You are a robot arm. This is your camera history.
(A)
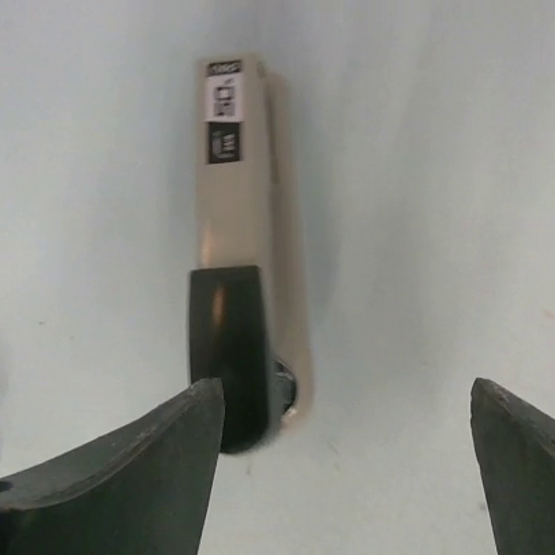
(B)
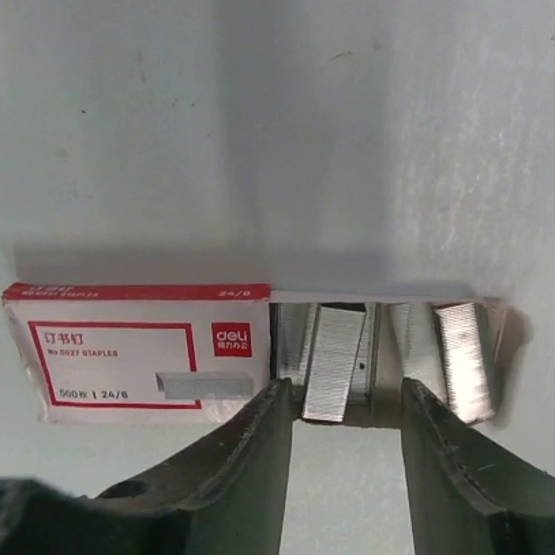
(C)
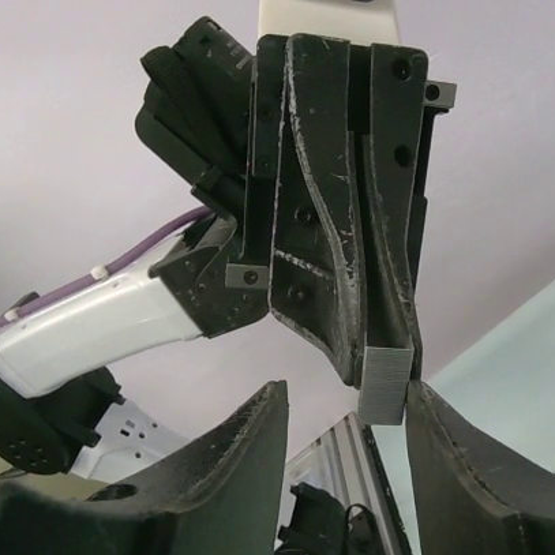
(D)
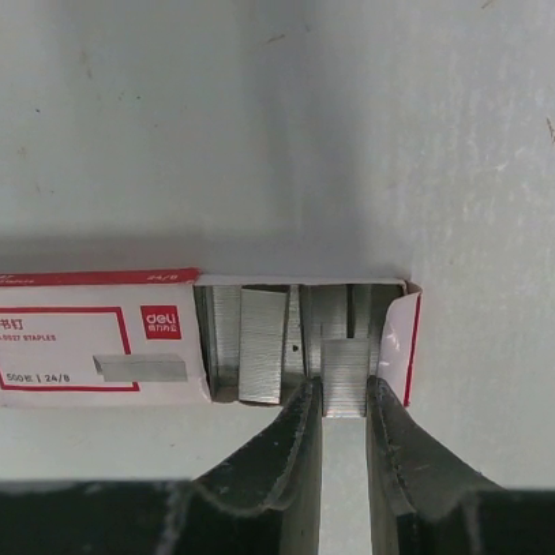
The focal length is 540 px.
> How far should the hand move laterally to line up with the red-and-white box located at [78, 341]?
Left by 7.1 cm
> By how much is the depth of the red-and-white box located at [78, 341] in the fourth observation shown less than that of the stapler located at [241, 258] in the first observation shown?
3.1 cm
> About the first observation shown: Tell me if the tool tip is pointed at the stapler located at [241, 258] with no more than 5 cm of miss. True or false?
True
